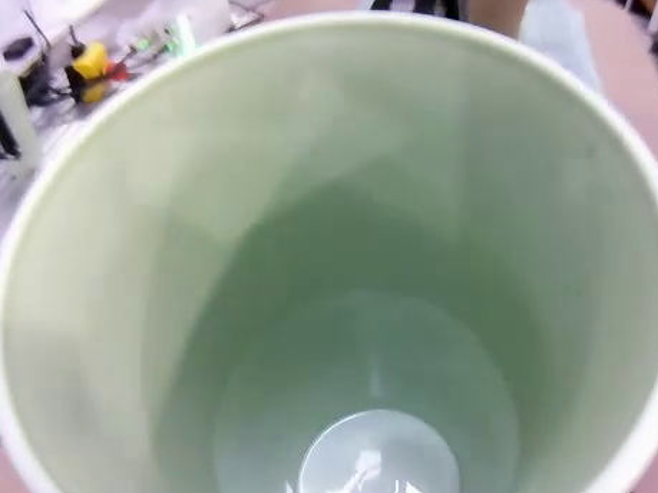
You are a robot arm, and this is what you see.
> Estimate depth: the spot at pixel <604, 42>. Answer in cm.
70.3
> The spot at pixel <632, 112> and the spot at pixel <36, 27>: how much farther off is the second one, in cm?
31.4
> I'm trying to figure out if the spot at pixel <9, 146> or the spot at pixel <70, 131> is closer to the camera. Which?
spot at pixel <9, 146>
> What's the as-the-crow-flies distance from the spot at pixel <604, 42> to the spot at pixel <632, 112>, in cm?
20.3
> What's the camera depth reading for the spot at pixel <75, 45>, in cm?
79.1
> Straight-line distance, the spot at pixel <70, 131> to the spot at pixel <9, 146>, in cm?
17.2
> Give me the range from the camera to the spot at pixel <92, 95>. Answer in cm.
83.3
